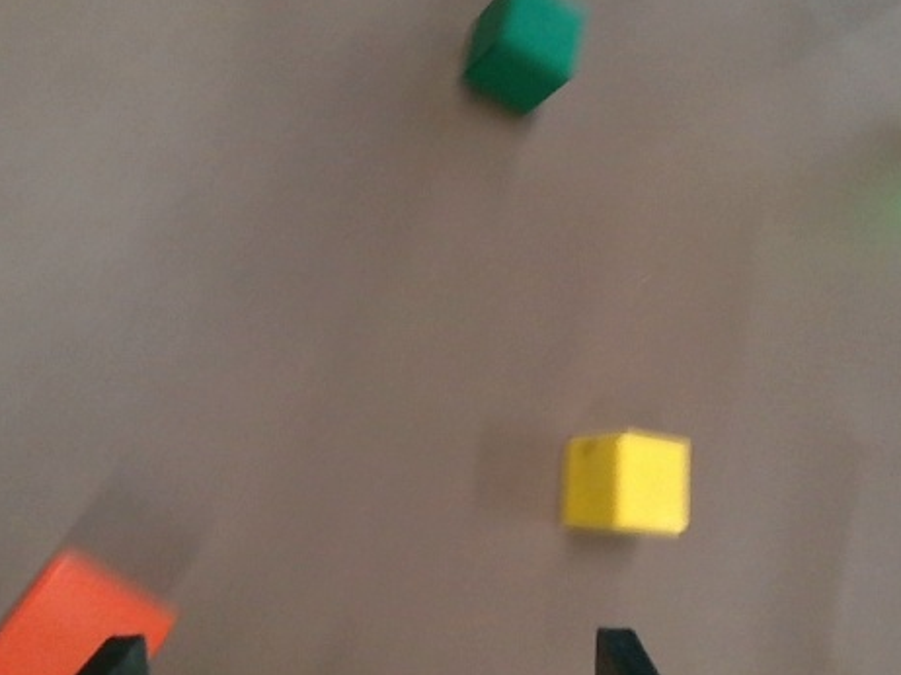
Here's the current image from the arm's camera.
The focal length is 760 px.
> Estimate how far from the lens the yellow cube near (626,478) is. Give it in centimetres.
About 40.4 cm.
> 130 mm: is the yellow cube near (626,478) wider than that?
no
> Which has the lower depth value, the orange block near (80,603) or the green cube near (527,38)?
The closer one is the orange block.
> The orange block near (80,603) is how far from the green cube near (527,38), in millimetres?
Approximately 365 mm.
